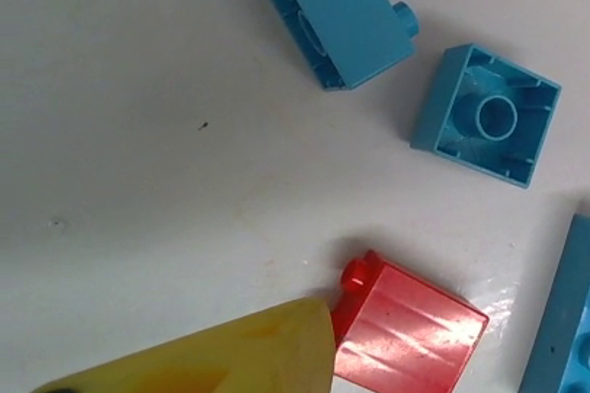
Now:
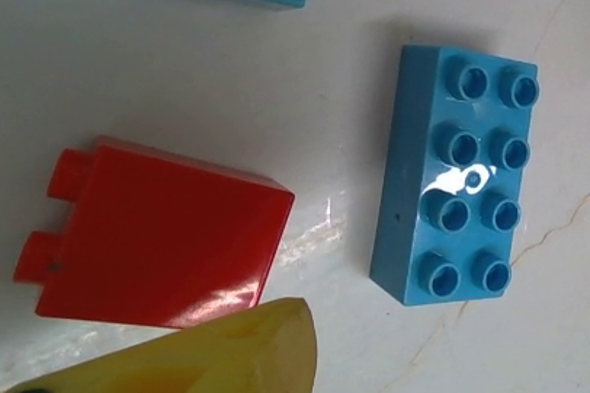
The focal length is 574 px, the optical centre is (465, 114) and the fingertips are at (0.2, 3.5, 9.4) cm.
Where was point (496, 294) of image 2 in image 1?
out of view
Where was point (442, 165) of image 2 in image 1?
out of view
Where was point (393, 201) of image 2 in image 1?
[549, 336]
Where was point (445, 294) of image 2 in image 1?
out of view
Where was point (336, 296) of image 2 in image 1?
out of view
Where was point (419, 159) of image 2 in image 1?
[578, 307]
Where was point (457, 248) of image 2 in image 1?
out of view
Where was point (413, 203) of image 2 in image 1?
[568, 341]
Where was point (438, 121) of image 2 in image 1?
out of view
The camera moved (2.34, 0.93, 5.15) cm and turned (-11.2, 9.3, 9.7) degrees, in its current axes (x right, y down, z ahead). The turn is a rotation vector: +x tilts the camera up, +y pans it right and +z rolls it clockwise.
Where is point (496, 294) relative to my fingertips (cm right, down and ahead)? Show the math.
Same point in image 1: out of view, so can't triangulate
Depth by eye: about 15.2 cm
Right of the camera = (x - centre x) * depth / focal length = (496 - 465) * 15.2 / 574 = 0.8 cm
Down from the camera = (y - centre y) * depth / focal length = (294 - 114) * 15.2 / 574 = 4.8 cm
From the fingertips = (right, down, depth) - fingertips = (0.8, 4.8, 15.2) - (0.2, 3.5, 9.4) = (0.6, 1.3, 5.8) cm
Between the fingers? no
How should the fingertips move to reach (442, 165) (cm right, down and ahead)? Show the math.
Same point in image 1: out of view, so can't triangulate
Depth by eye: about 13.9 cm
Right of the camera = (x - centre x) * depth / focal length = (442 - 465) * 13.9 / 574 = -0.6 cm
Down from the camera = (y - centre y) * depth / focal length = (165 - 114) * 13.9 / 574 = 1.2 cm
From the fingertips = (right, down, depth) - fingertips = (-0.6, 1.2, 13.9) - (0.2, 3.5, 9.4) = (-0.8, -2.3, 4.5) cm
Between the fingers? no
